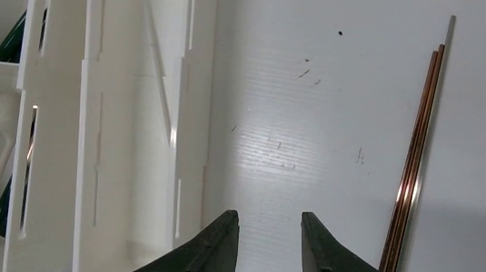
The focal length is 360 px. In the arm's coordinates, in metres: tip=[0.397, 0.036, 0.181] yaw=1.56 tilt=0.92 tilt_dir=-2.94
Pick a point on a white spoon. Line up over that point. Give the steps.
White spoon: at (4, 110)
Going straight down, the gripper lands at: (328, 198)
Offset right in the image ~ -0.327 m
Offset up in the image ~ 0.087 m
Image right, in the arm's axes = (cos(yaw), sin(yaw)) = (cos(1.56), sin(1.56)) = (0.011, 1.000)
Image up, in the arm's axes = (-sin(yaw), cos(yaw)) = (-1.000, 0.011)
Move = offset right * image right + offset up * image up = -0.327 * (0.011, 1.000) + 0.087 * (-1.000, 0.011) = (-0.091, -0.326) m
Target = tip + move = (0.397, 0.036) + (-0.091, -0.326) = (0.306, -0.290) m
Length of the move = sqrt((-0.091)**2 + (-0.326)**2) = 0.338 m
Lined up before moving (within 0.02 m)? 0.338 >= 0.02, so no
